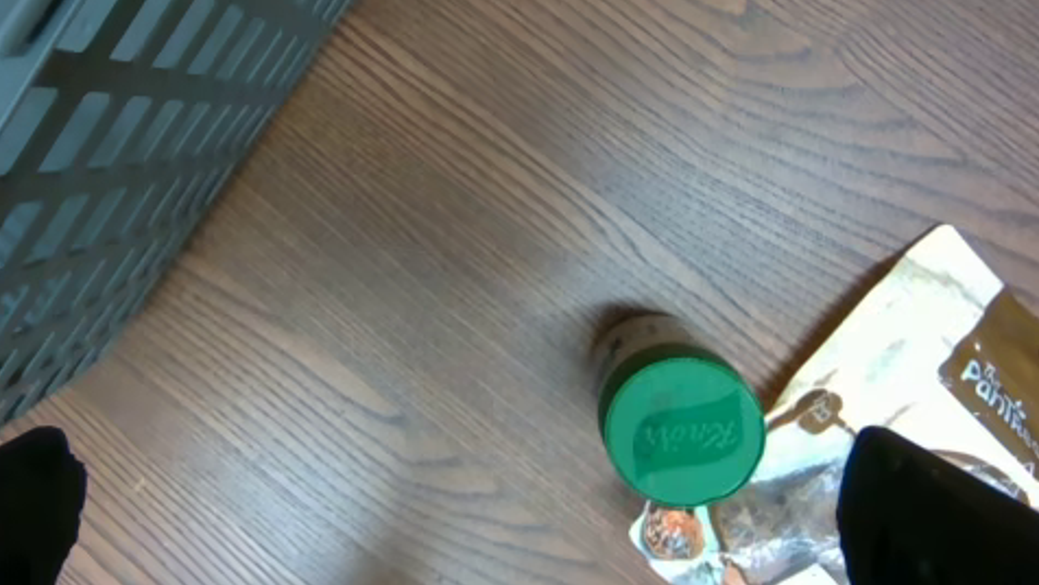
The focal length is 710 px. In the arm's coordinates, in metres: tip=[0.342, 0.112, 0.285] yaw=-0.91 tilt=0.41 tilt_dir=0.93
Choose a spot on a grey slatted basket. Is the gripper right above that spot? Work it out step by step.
Grey slatted basket: pixel (38, 3)
Going straight down, the gripper lands at: (487, 248)
Error right in the image ≈ -0.080 m
Error up in the image ≈ 0.073 m
Image right, in the arm's axes = (cos(yaw), sin(yaw)) = (cos(-0.91), sin(-0.91)) = (0.614, -0.790)
Image up, in the arm's axes = (-sin(yaw), cos(yaw)) = (0.790, 0.614)
Move = error right × image right + error up × image up = -0.080 × (0.614, -0.790) + 0.073 × (0.790, 0.614) = (0.009, 0.108) m
New position = tip + move = (0.342, 0.112) + (0.009, 0.108) = (0.351, 0.220) m
Length of the move = √(0.009² + 0.108²) = 0.108 m
Lined up (within 0.02 m)? 0.108 ≥ 0.02, so no
